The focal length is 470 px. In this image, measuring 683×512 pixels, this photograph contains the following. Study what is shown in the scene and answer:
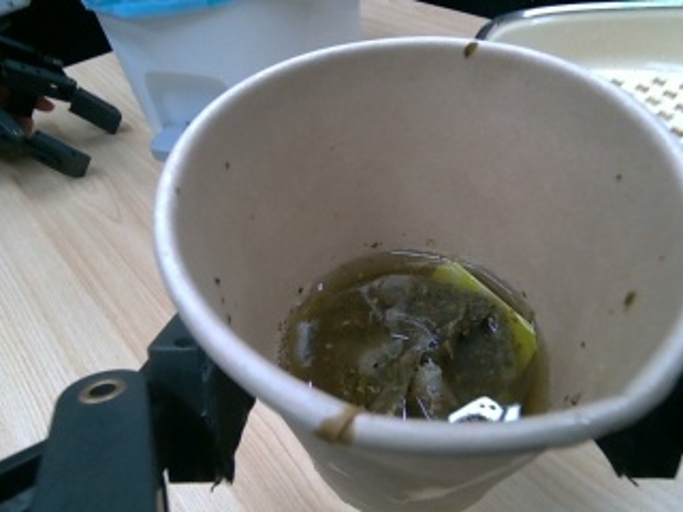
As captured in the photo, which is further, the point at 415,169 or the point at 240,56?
the point at 240,56

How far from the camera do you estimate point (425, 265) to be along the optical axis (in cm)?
15.0

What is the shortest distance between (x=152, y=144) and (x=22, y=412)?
195mm

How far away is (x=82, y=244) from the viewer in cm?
31.9

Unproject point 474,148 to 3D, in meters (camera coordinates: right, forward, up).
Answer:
(0.032, 0.108, 0.025)

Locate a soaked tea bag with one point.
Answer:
[413,338]

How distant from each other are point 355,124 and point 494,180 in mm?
37

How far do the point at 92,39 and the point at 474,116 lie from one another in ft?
4.775

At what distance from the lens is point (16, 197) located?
0.366 m

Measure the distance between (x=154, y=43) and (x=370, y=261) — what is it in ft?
0.798

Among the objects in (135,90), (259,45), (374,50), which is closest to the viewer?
(374,50)

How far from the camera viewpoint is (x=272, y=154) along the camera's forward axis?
0.306 ft

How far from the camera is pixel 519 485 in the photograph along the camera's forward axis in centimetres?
18.8

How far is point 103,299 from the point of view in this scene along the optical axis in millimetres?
282

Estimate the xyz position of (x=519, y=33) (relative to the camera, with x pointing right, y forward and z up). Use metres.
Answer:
(0.078, 0.198, 0.097)

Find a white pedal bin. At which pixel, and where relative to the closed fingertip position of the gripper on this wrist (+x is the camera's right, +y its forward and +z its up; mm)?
(231, 41), offset (-82, 178, 140)

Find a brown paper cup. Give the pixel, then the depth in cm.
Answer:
[423,161], 11.8 cm

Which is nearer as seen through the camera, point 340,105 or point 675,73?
point 340,105

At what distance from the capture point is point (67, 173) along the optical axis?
1.225 feet

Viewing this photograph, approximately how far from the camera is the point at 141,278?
291 mm
